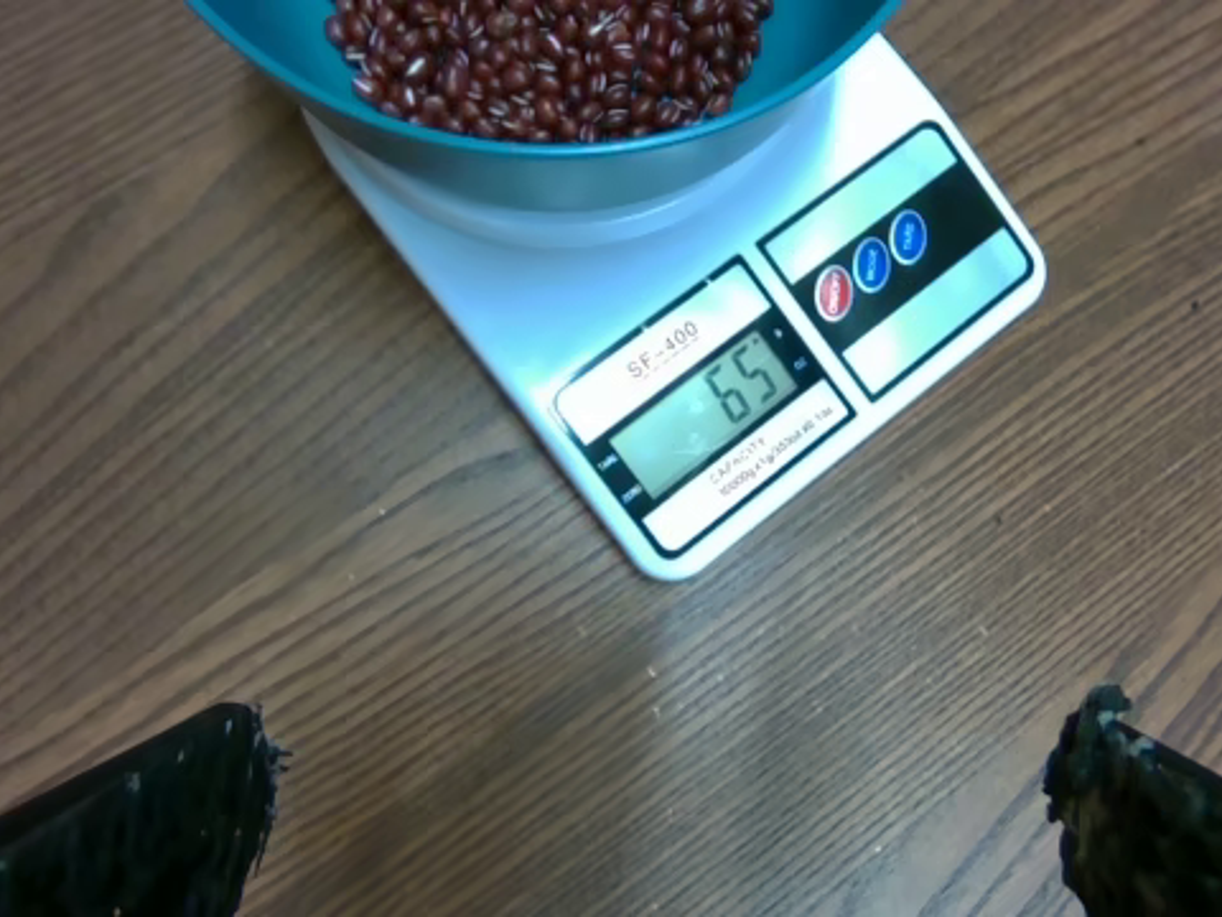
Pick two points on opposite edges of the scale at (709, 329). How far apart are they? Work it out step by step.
Physical size ≈ 15.1 cm
Opposite edges: (483, 361), (893, 51)
Size in pixels = √((893 − 483)² + (361 − 51)²) = 514 px
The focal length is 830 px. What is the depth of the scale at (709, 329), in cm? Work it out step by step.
Depth = focal length × physical size ÷ size in pixels = 830 × 15.1 ÷ 514 = 24.4 cm
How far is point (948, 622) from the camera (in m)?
0.24
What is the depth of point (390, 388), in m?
0.23
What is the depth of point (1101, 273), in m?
0.26
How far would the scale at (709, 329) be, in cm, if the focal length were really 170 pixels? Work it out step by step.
Depth = focal length × physical size ÷ size in pixels = 170 × 15.1 ÷ 514 = 5.0 cm
